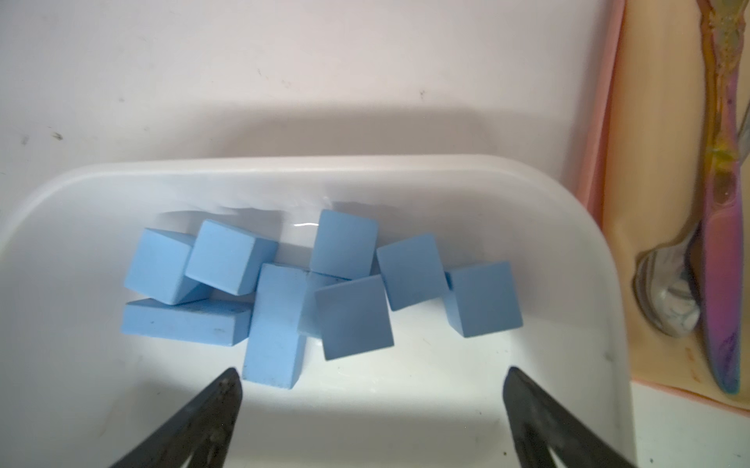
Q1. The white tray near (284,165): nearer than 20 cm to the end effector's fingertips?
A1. yep

